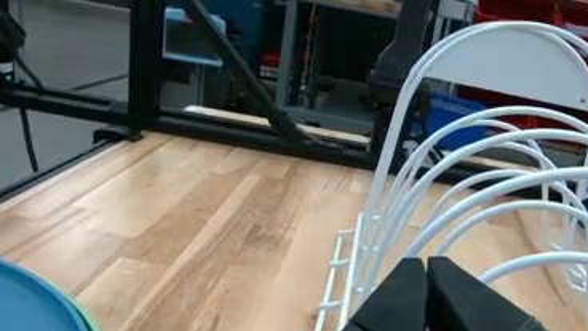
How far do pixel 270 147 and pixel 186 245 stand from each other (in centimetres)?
30.5

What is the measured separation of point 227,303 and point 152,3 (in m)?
0.48

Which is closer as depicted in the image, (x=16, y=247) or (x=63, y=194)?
(x=16, y=247)

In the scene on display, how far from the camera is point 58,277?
418mm

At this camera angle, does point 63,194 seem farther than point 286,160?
No

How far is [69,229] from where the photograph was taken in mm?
492

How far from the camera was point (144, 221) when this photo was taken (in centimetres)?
52.2

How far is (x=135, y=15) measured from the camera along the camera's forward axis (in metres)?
0.74

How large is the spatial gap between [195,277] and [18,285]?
0.487 ft

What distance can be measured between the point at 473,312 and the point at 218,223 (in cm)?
47.5

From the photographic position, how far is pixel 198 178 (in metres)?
0.64

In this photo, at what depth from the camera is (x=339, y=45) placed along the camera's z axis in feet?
10.85

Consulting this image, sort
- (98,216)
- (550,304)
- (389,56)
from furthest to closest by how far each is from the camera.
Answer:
(389,56) → (98,216) → (550,304)

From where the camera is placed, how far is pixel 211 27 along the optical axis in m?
0.73

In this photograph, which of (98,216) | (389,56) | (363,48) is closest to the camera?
(98,216)

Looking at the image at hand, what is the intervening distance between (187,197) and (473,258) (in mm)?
318

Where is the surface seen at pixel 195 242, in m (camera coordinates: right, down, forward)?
(-0.089, 0.072, 0.495)

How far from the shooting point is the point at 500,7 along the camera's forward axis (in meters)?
3.43

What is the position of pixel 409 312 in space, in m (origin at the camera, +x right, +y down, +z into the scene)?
(0.017, 0.022, 0.074)

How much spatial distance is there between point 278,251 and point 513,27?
296mm

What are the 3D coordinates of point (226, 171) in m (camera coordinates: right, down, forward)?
(-0.082, 0.009, 0.672)

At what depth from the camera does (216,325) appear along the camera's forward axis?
0.38 metres
